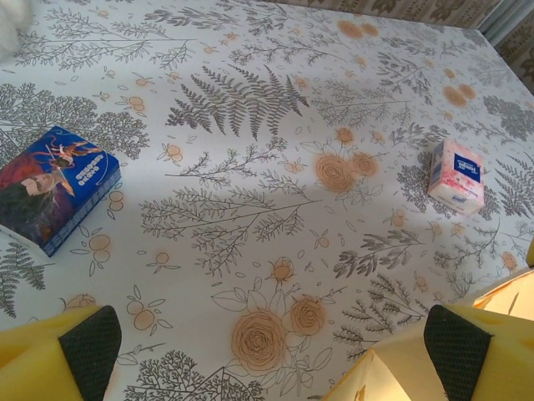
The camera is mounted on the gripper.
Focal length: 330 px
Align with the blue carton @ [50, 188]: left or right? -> left
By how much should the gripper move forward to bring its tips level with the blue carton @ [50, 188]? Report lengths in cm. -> ~11.2 cm
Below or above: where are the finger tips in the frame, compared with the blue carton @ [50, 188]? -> below
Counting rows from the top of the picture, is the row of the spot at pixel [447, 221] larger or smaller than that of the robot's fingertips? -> smaller
